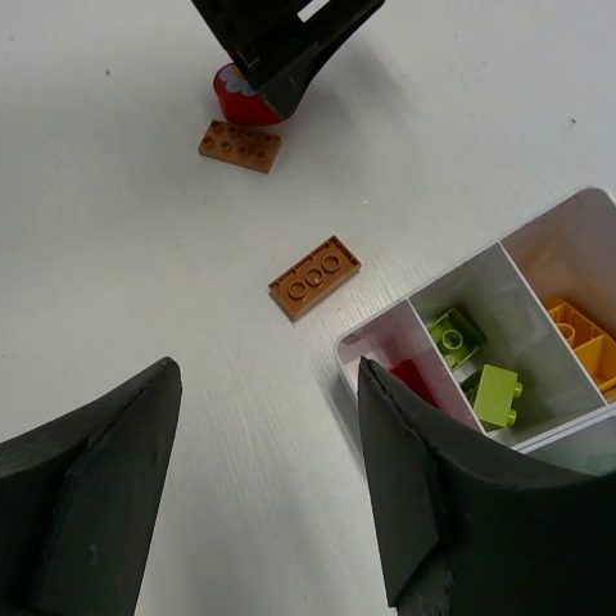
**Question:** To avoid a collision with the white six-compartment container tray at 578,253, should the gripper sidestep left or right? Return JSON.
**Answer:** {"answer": "left"}

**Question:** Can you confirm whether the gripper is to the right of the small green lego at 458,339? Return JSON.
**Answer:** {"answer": false}

